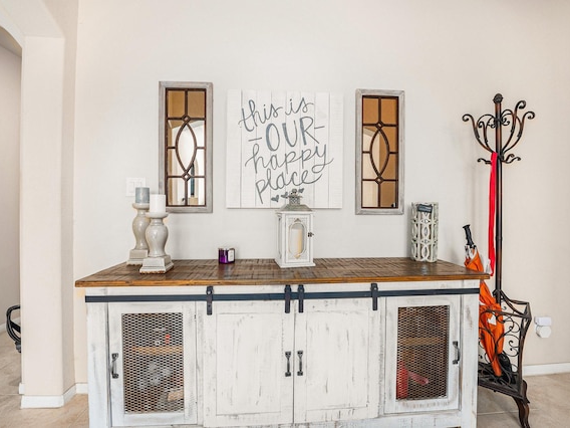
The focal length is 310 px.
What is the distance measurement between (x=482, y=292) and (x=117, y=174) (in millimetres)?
2374

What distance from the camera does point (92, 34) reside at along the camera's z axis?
1.99m

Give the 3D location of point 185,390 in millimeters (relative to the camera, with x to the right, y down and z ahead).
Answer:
(-487, 859, 1533)

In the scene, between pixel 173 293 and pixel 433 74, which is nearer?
pixel 173 293

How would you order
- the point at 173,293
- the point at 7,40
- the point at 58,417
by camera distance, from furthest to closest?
the point at 7,40 > the point at 58,417 > the point at 173,293

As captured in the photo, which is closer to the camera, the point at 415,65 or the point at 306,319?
the point at 306,319

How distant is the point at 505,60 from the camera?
2210 millimetres

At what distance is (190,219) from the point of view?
2.03 meters

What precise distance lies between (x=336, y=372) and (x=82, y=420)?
4.77 ft

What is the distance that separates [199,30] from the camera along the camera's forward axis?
203cm

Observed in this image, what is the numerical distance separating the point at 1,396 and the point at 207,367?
1551mm

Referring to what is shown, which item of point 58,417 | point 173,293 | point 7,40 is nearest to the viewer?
point 173,293

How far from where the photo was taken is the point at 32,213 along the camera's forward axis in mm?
1861

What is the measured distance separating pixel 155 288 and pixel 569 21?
3.29 meters

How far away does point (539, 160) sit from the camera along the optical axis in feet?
7.37

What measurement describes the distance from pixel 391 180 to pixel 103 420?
6.89ft

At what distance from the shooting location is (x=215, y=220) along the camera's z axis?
2.04 metres

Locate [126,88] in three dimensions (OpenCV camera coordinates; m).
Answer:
(-1.01, -0.80, 2.01)

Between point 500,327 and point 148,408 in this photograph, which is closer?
point 148,408

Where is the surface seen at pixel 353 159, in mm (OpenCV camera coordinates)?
(459, -365, 2096)

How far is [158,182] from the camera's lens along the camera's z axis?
79.5 inches

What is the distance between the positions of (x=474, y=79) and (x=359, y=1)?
96 centimetres

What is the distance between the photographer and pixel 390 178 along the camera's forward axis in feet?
6.96
